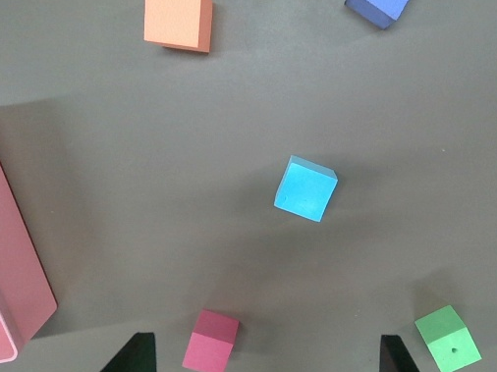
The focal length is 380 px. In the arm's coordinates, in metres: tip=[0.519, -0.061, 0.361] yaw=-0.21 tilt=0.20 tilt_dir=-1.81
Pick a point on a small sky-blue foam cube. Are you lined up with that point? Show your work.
Small sky-blue foam cube: at (306, 186)
Where the gripper would land: (286, 178)
Offset right in the image ≈ 0.025 m
Offset up in the image ≈ -0.010 m
Image right, in the arm's axes = (cos(yaw), sin(yaw)) = (cos(-0.21), sin(-0.21)) = (0.978, -0.208)
Image up, in the arm's axes = (-sin(yaw), cos(yaw)) = (0.208, 0.978)
Move = offset right × image right + offset up × image up = 0.025 × (0.978, -0.208) + (-0.010) × (0.208, 0.978) = (0.022, -0.015) m
New position = tip + move = (0.519, -0.061) + (0.022, -0.015) = (0.541, -0.076) m
Distance to move = √(0.022² + (-0.015)²) = 0.027 m
Lined up (within 0.02 m)? 0.027 ≥ 0.02, so no
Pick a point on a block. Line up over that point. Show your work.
Block: at (178, 11)
Where the gripper would land: (286, 178)
Offset right in the image ≈ -0.114 m
Offset up in the image ≈ 0.187 m
Image right, in the arm's axes = (cos(yaw), sin(yaw)) = (cos(-0.21), sin(-0.21)) = (0.978, -0.208)
Image up, in the arm's axes = (-sin(yaw), cos(yaw)) = (0.208, 0.978)
Move = offset right × image right + offset up × image up = -0.114 × (0.978, -0.208) + 0.187 × (0.208, 0.978) = (-0.073, 0.207) m
New position = tip + move = (0.519, -0.061) + (-0.073, 0.207) = (0.446, 0.146) m
Distance to move = √((-0.073)² + 0.207²) = 0.219 m
Lined up before the move (within 0.02 m)? 0.219 ≥ 0.02, so no
